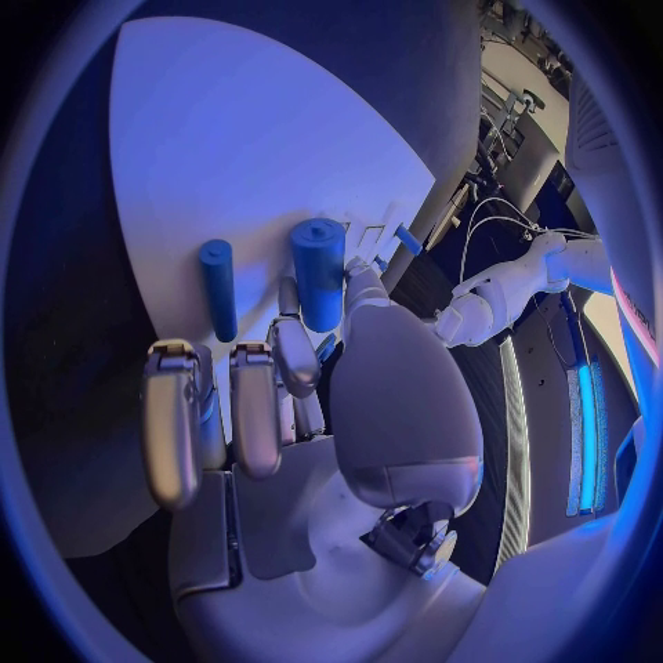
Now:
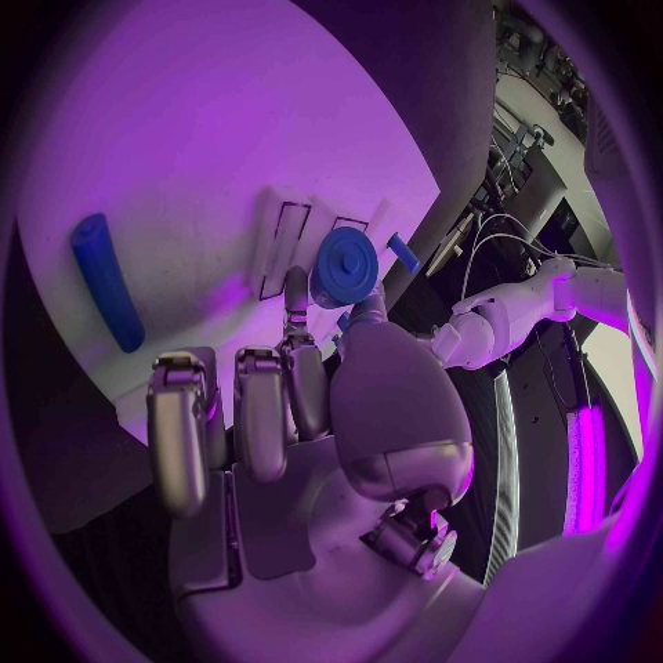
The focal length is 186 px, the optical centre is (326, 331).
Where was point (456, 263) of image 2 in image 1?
[454, 234]
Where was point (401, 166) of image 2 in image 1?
[403, 174]
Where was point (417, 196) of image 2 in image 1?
[417, 191]
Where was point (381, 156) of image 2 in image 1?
[389, 173]
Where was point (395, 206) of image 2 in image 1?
[399, 205]
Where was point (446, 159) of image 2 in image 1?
[440, 152]
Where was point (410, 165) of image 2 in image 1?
[411, 170]
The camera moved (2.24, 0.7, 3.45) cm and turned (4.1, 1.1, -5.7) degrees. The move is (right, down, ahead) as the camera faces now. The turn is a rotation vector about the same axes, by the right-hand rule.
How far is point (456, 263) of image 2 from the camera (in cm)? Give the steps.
Match in image 1: (454, 234)
Lens distortion: too large to triangulate
Estimated depth ≈ 168.3 cm
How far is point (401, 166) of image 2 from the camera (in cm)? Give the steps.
Match in image 1: (403, 174)
Lens distortion: too large to triangulate
Estimated depth ≈ 13.0 cm
